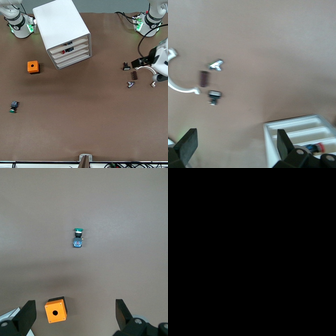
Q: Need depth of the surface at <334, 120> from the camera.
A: About 73.9cm
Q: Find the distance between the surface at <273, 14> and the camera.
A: About 49.3cm
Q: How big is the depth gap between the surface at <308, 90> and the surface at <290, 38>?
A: About 10.7cm
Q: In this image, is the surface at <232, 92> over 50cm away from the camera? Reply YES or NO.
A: YES
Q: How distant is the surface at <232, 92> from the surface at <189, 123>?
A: About 26.3cm
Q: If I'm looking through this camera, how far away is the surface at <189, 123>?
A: About 62.8cm
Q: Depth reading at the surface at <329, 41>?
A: About 55.9cm
